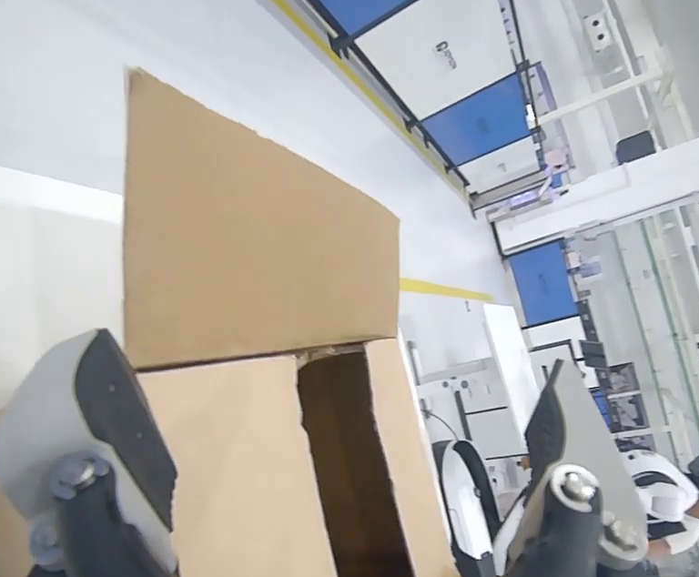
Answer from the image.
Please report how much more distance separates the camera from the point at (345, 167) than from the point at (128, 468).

2.61 m

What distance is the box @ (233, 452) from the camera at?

0.20 m

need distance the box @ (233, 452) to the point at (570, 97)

6.86 m

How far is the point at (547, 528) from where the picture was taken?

0.07 m

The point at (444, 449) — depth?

2.05 m

